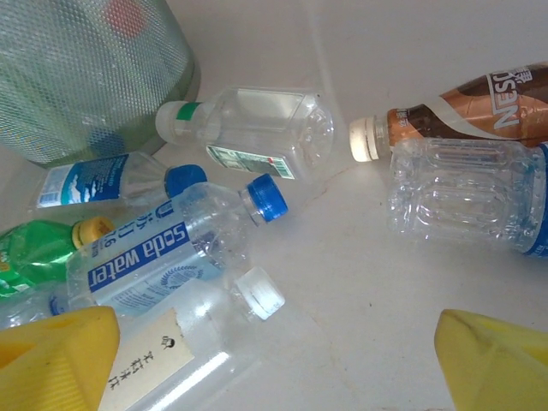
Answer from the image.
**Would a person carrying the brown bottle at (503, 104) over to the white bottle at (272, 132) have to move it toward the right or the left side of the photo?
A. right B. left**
B

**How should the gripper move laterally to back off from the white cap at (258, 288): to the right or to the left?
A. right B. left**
A

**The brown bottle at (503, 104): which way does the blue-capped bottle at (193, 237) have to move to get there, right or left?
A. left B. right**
B

